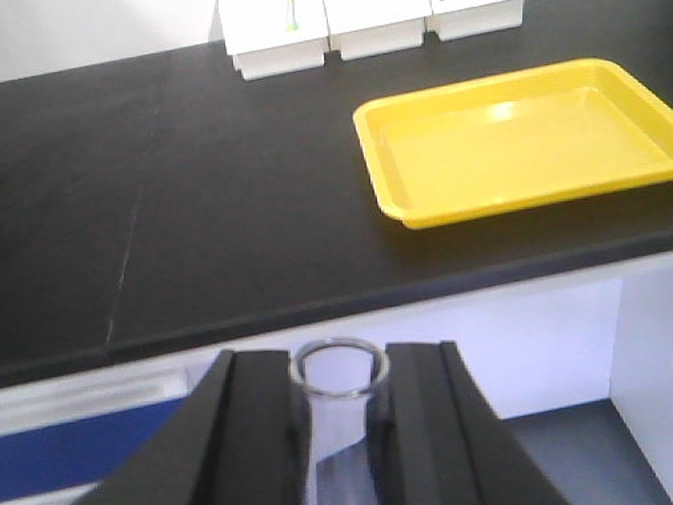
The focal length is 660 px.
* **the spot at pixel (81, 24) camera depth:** 1126 millimetres
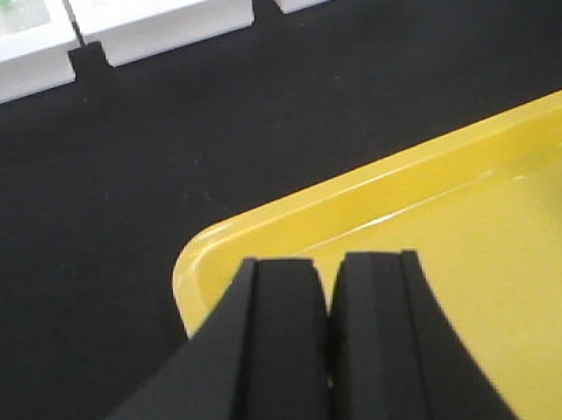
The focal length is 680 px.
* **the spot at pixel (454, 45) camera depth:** 544 millimetres
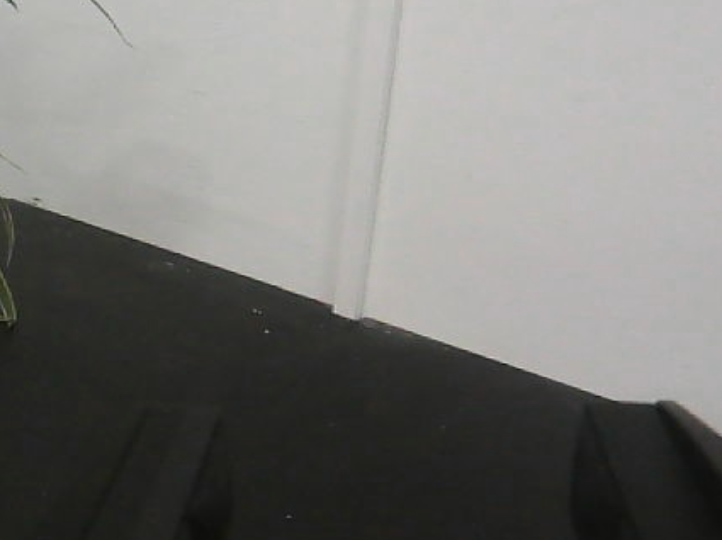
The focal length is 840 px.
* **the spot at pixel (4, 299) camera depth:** 711 millimetres
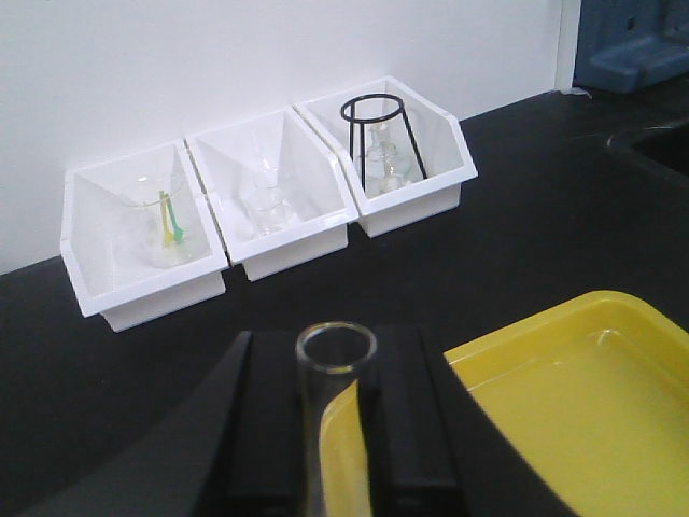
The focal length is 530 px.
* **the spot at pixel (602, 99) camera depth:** 847 millimetres
